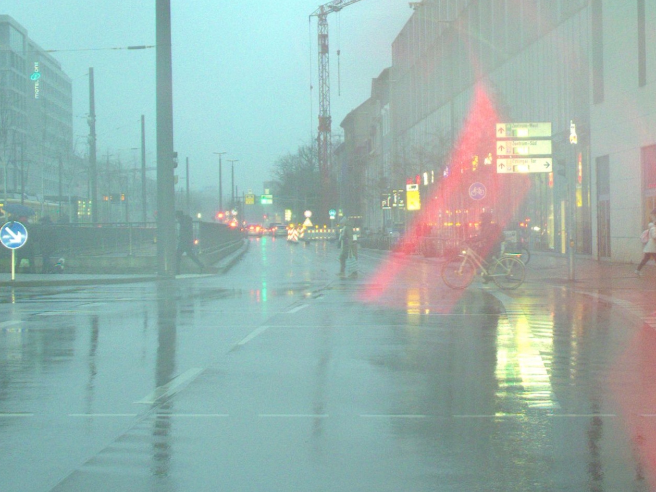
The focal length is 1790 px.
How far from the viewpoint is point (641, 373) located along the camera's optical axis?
56136 millimetres

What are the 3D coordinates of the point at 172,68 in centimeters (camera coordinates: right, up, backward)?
(-397, 453, -4580)

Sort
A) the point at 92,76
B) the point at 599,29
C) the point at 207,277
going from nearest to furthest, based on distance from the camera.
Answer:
the point at 92,76, the point at 207,277, the point at 599,29

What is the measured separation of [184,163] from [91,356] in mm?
7675

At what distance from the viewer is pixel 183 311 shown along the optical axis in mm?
39815

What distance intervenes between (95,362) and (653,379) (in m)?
22.6

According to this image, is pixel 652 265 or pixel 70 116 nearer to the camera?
pixel 70 116

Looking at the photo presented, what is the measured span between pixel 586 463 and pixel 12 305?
75.7 feet

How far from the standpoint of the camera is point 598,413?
56191mm

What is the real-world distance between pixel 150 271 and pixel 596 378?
17.0 metres

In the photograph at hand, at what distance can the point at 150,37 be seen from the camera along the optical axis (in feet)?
130

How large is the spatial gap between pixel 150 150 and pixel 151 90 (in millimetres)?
1337

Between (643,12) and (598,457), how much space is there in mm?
13957

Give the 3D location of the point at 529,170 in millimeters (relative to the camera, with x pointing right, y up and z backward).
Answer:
(6405, 2400, -56547)

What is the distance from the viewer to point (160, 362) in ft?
130

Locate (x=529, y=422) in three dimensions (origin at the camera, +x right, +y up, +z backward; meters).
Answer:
(6.39, -5.58, -56.69)

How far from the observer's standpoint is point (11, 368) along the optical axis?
1556 inches

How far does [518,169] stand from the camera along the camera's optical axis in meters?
56.7

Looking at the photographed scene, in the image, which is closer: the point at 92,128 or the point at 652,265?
the point at 92,128

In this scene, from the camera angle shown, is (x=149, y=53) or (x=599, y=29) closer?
(x=149, y=53)

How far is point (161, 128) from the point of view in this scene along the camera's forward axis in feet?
131

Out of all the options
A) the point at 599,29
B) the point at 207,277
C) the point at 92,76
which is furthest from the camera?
the point at 599,29

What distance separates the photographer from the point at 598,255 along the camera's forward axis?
2225 inches
